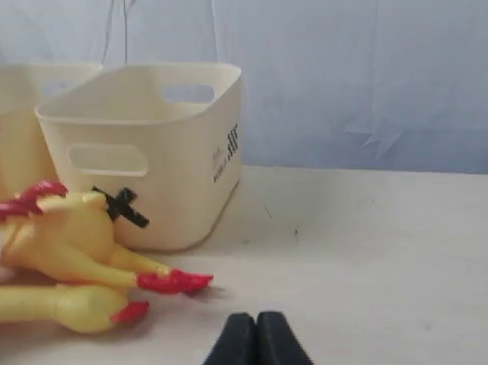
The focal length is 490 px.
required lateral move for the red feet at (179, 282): Left
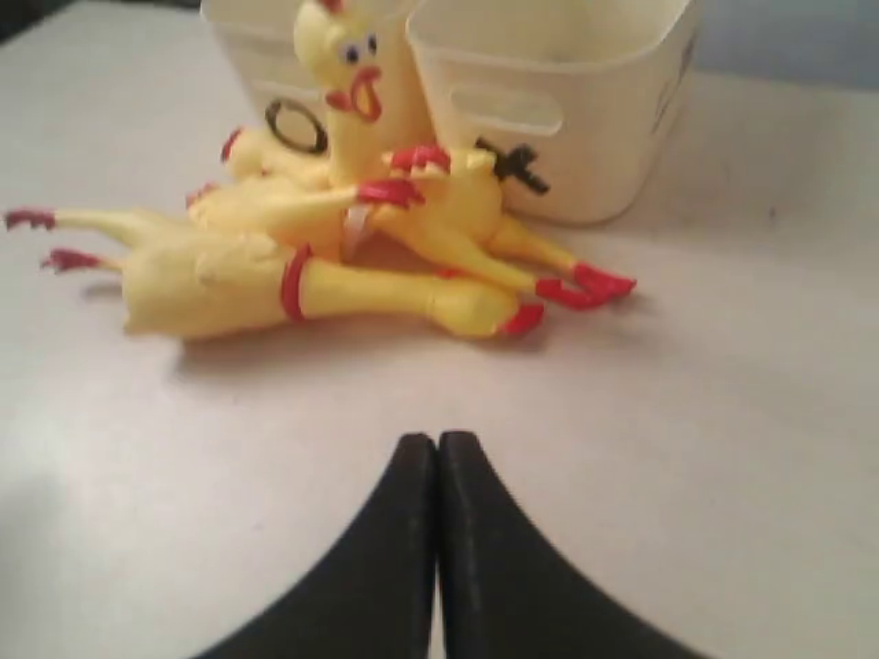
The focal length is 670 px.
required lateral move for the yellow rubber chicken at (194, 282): Left
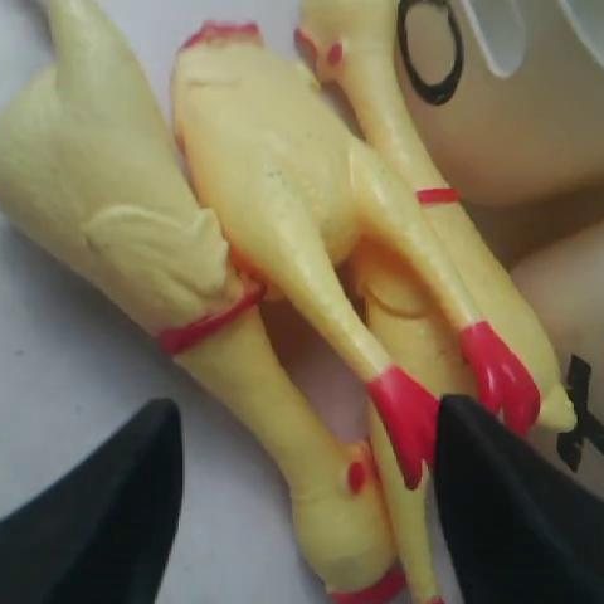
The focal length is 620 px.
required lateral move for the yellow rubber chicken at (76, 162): Left
